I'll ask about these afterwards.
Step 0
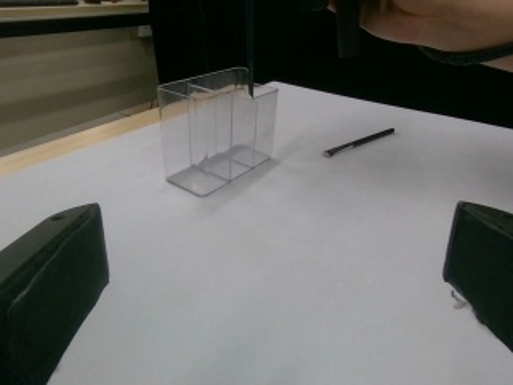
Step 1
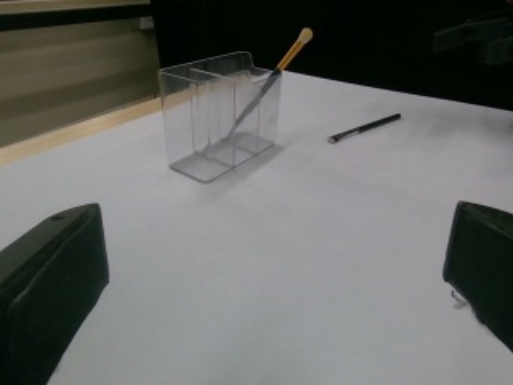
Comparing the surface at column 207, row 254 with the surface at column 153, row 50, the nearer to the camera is the surface at column 207, row 254.
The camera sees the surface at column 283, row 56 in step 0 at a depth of 112.4 centimeters.
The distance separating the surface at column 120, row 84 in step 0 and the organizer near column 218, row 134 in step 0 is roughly 158.6 centimeters.
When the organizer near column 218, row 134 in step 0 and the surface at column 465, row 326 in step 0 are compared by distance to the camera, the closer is the surface at column 465, row 326 in step 0.
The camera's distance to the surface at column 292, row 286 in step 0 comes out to 25.2 centimeters.
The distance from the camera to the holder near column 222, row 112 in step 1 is 32.0 centimeters.
